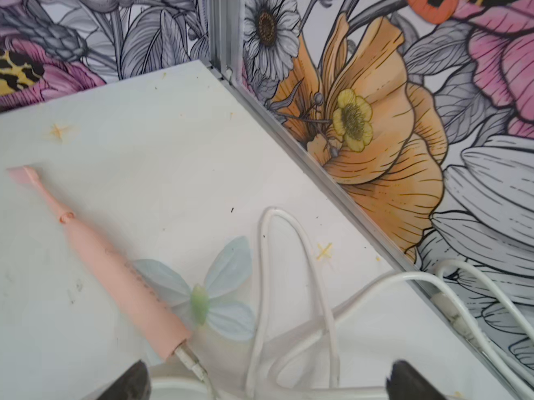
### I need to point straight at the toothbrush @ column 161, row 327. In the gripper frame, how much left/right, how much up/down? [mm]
Left: 81 millimeters, down: 70 millimeters

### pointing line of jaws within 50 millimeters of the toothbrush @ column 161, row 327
No

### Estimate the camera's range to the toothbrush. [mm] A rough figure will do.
Around 201 millimeters

